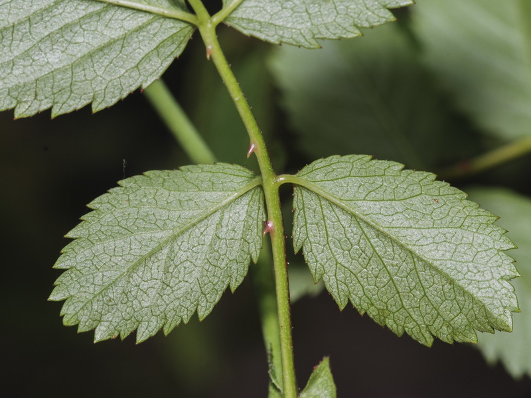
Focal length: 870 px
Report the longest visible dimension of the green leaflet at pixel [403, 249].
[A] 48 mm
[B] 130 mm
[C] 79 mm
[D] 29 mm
[D] 29 mm
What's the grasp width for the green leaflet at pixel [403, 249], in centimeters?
1.7 cm
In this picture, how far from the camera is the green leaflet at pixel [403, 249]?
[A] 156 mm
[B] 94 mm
[B] 94 mm
